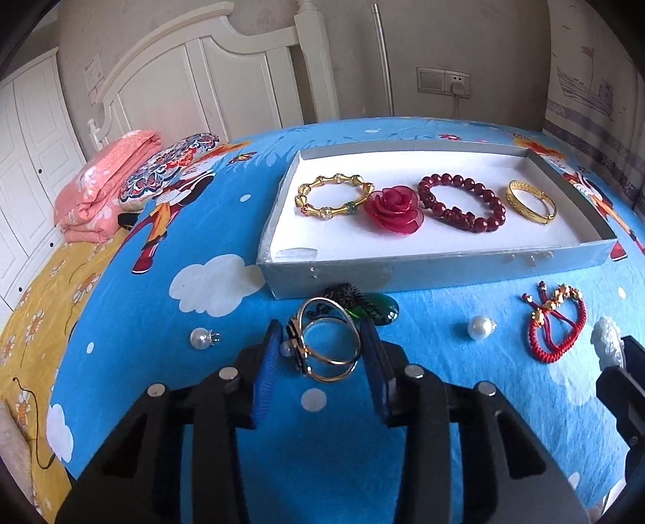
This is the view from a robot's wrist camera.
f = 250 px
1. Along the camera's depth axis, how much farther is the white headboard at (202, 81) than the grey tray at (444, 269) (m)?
~0.547 m.
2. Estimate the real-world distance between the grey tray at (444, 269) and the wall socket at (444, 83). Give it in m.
~0.785 m.
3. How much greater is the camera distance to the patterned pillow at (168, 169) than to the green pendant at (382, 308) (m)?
~0.401 m.
